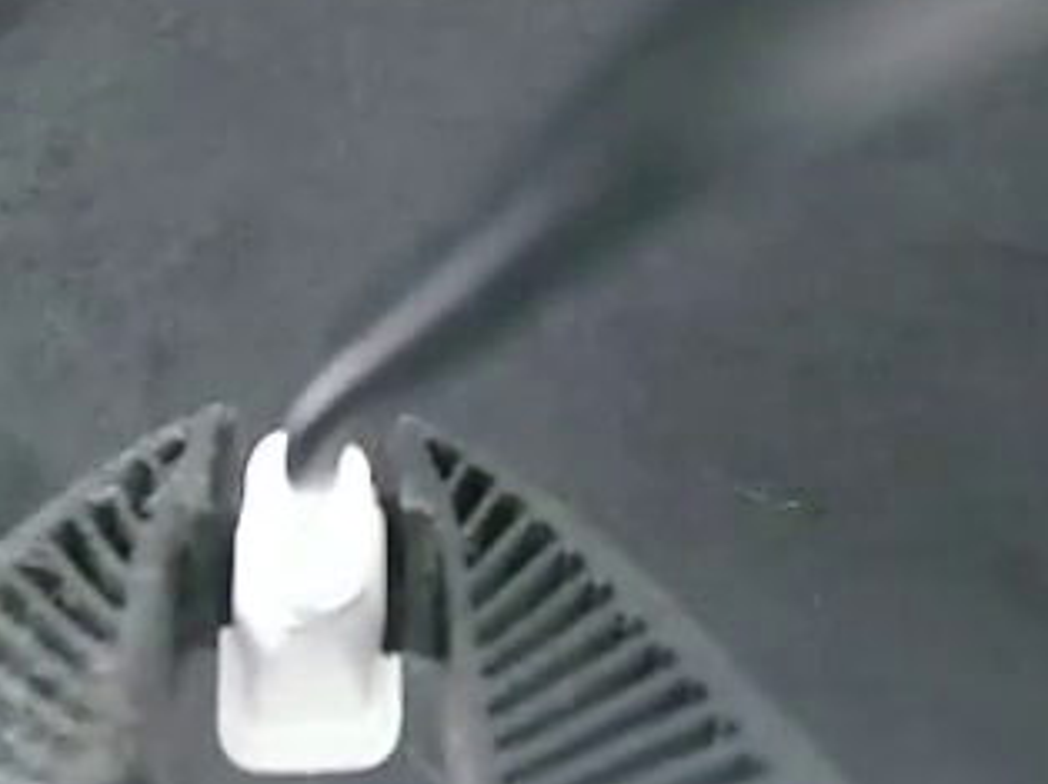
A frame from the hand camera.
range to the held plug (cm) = 12
